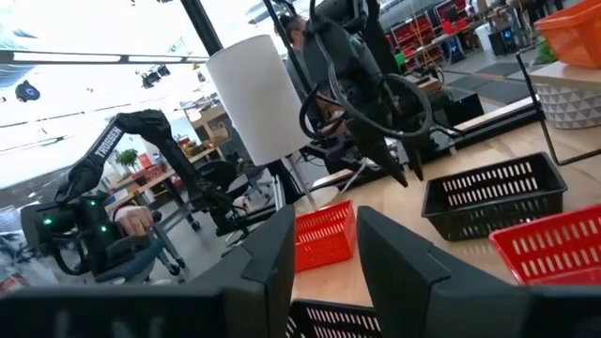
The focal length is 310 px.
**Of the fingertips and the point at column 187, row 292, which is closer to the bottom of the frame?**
the point at column 187, row 292

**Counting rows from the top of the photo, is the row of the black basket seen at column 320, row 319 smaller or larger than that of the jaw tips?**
larger

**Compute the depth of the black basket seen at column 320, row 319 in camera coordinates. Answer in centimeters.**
33.9 cm

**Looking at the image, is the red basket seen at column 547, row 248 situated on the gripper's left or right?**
right

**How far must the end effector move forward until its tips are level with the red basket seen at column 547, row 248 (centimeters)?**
13.6 cm

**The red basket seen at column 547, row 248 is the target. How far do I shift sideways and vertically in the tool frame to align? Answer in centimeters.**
right by 21.5 cm, then down by 10.9 cm

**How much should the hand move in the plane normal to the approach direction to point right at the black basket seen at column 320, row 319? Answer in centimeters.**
right by 1.3 cm, then down by 22.2 cm

